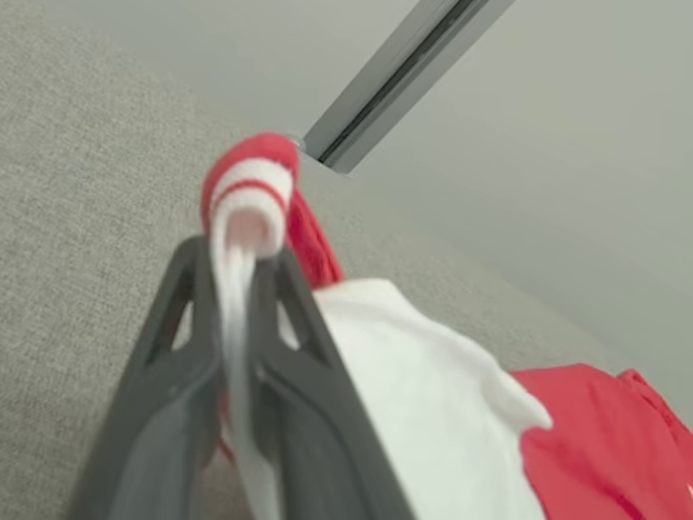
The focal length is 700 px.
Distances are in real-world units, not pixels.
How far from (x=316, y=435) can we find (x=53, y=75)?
244mm

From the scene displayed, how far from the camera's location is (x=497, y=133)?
0.721 m

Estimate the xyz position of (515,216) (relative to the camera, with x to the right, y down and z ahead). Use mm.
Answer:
(178, -47, 779)

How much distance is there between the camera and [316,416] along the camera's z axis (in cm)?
7.4

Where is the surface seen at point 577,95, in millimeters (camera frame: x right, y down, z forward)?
(221, -160, 698)

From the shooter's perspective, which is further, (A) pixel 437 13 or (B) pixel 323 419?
(A) pixel 437 13

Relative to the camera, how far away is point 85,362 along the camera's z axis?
178mm

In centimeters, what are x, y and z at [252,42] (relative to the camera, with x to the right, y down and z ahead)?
(-9.0, -20.8, 65.1)

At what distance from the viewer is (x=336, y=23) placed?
64.6 centimetres

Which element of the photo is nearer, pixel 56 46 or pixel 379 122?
pixel 56 46

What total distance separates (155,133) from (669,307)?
2.391 ft

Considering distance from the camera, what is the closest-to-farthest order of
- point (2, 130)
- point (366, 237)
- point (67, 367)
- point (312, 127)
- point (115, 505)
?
point (115, 505) → point (67, 367) → point (2, 130) → point (366, 237) → point (312, 127)

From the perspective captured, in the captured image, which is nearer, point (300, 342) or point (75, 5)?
point (300, 342)

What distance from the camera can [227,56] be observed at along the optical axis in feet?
2.161

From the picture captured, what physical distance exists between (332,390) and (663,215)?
77.7 cm

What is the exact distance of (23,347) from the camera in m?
0.169

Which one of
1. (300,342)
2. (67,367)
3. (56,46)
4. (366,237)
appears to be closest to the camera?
(300,342)

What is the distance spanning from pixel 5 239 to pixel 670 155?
69.8 centimetres

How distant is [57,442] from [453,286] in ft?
0.848

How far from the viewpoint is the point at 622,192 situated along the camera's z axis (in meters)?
0.761

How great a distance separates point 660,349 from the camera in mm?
891

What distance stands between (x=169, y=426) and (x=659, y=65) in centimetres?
71.2

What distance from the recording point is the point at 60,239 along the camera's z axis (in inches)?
7.96
